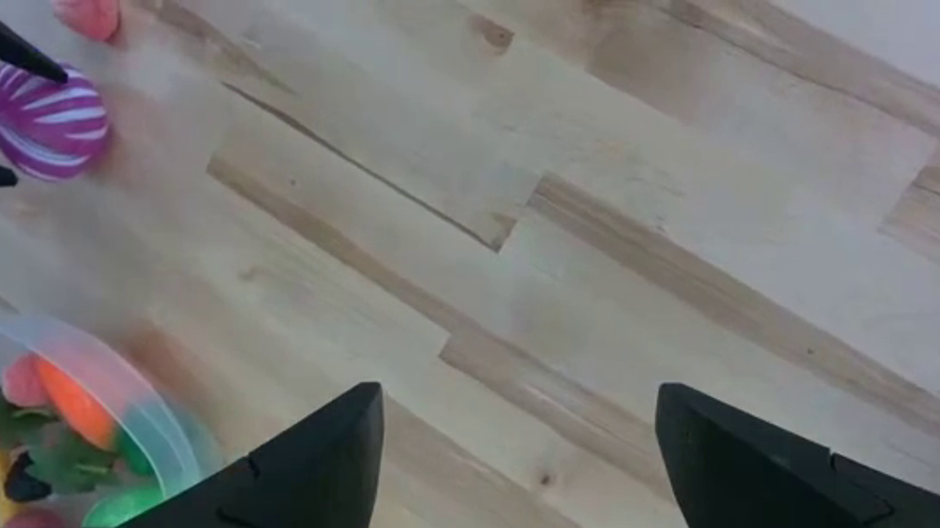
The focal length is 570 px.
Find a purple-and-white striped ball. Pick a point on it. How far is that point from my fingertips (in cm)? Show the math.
Where the fingertips would meet: pixel (538, 407), depth ≈ 10.9 cm
Purple-and-white striped ball: pixel (46, 118), depth ≈ 26.5 cm
Ahead = object depth - fingertip depth = 26.5 - 10.9 = 15.6 cm
Right of the fingertips ≈ -21.7 cm
Down from the fingertips ≈ -10.9 cm
Straight-line distance = √(ahead² + right² + down²) = √(15.6² + (-21.7)² + (-10.9)²) = 28.9 cm
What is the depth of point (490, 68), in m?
0.256
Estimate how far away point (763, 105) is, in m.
0.232
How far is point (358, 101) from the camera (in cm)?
27.1
